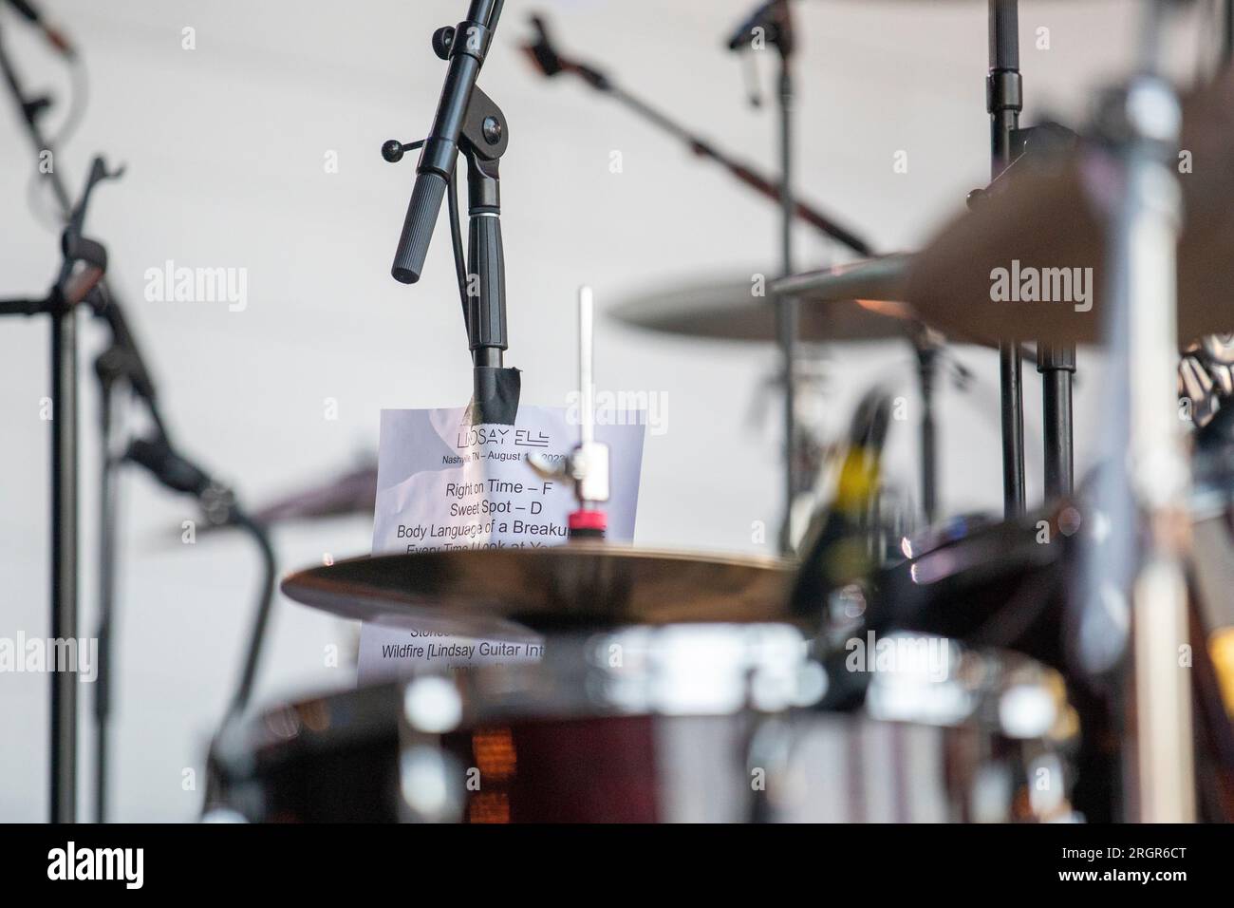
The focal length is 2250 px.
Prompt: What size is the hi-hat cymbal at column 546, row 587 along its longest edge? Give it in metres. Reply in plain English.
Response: close to 0.34 meters

